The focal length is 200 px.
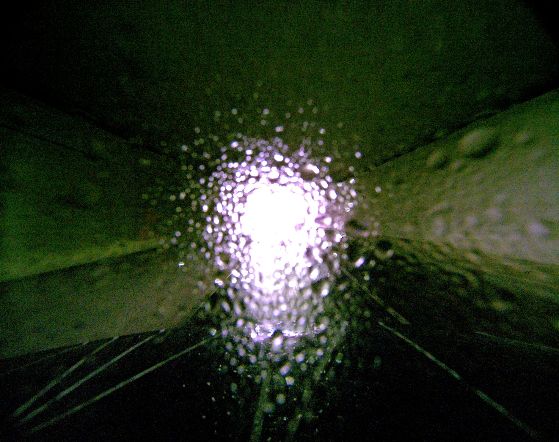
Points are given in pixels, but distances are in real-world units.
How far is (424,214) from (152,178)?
46.2 feet

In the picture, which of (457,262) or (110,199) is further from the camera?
(110,199)

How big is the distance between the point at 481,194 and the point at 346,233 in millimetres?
12771

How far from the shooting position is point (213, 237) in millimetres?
17208

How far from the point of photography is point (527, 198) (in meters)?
5.99

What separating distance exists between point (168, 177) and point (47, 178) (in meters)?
5.94

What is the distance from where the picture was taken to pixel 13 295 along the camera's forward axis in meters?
4.20

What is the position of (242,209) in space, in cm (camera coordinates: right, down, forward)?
(-633, -225, 3224)

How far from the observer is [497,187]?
268 inches

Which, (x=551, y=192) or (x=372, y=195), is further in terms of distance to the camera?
(x=372, y=195)

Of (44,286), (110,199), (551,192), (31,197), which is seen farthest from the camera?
(110,199)

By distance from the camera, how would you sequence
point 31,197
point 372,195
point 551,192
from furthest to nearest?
1. point 372,195
2. point 551,192
3. point 31,197

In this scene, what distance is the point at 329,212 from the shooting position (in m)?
30.6

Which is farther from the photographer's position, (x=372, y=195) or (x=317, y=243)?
(x=372, y=195)

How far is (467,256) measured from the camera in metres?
7.59

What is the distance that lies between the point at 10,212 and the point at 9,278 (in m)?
1.58

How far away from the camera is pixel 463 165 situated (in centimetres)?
808

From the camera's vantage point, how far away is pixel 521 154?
20.1 ft

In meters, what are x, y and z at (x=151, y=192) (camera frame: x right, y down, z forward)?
(-6.43, -1.54, 9.79)

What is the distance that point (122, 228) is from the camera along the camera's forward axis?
7989mm

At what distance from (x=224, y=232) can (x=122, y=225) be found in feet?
47.4

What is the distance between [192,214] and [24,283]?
965cm

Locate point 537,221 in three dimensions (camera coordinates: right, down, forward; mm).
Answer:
(7556, -33, 5764)
